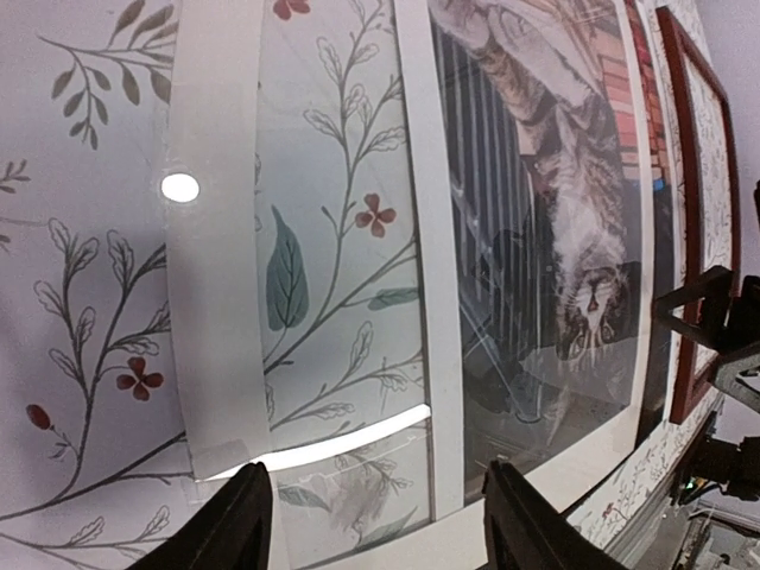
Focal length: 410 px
Is the cat at pixel 552,92 less than 0.28 m from where the fingers end? True or false? true
